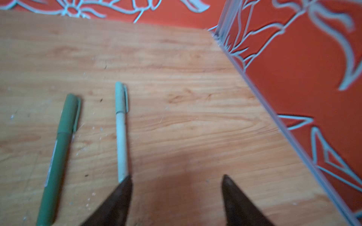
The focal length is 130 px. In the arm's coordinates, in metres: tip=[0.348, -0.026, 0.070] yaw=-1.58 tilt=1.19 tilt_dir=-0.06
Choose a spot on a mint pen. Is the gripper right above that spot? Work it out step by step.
Mint pen: at (122, 144)
Where the gripper would land: (170, 196)
Error right in the image ≈ -0.062 m
Error up in the image ≈ 0.045 m
Image right, in the arm's axes = (cos(yaw), sin(yaw)) = (cos(-1.58), sin(-1.58)) = (-0.009, -1.000)
Image up, in the arm's axes = (-sin(yaw), cos(yaw)) = (1.000, -0.009)
Move = error right · image right + error up · image up = -0.062 · (-0.009, -1.000) + 0.045 · (1.000, -0.009) = (0.046, 0.062) m
Target = tip + move = (0.348, -0.026) + (0.046, 0.062) = (0.394, 0.036) m
Length of the move = √(0.046² + 0.062²) = 0.077 m
Lined up (within 0.02 m)? 0.077 ≥ 0.02, so no
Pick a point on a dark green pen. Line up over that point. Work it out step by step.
Dark green pen: at (56, 163)
Where the gripper would land: (170, 196)
Error right in the image ≈ -0.119 m
Error up in the image ≈ 0.021 m
Image right, in the arm's axes = (cos(yaw), sin(yaw)) = (cos(-1.58), sin(-1.58)) = (-0.009, -1.000)
Image up, in the arm's axes = (-sin(yaw), cos(yaw)) = (1.000, -0.009)
Move = error right · image right + error up · image up = -0.119 · (-0.009, -1.000) + 0.021 · (1.000, -0.009) = (0.022, 0.119) m
Target = tip + move = (0.348, -0.026) + (0.022, 0.119) = (0.370, 0.093) m
Length of the move = √(0.022² + 0.119²) = 0.121 m
Lined up before the move (within 0.02 m)? 0.121 ≥ 0.02, so no
